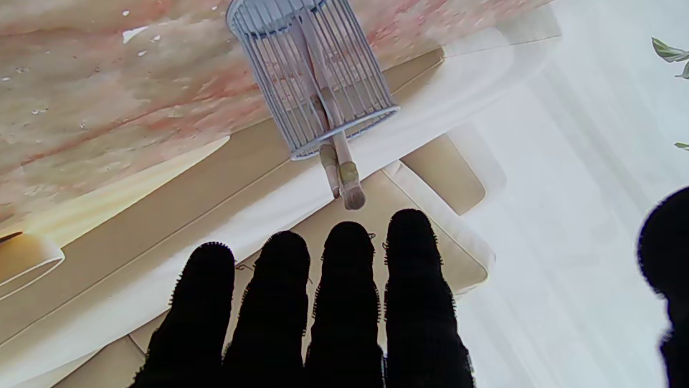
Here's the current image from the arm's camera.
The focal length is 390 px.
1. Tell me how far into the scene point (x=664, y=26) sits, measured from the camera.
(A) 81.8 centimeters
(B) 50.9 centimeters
(A) 81.8 centimeters
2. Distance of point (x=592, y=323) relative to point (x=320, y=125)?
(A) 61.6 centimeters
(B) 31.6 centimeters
(A) 61.6 centimeters
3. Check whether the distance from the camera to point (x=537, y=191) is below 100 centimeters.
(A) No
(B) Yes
(B) Yes
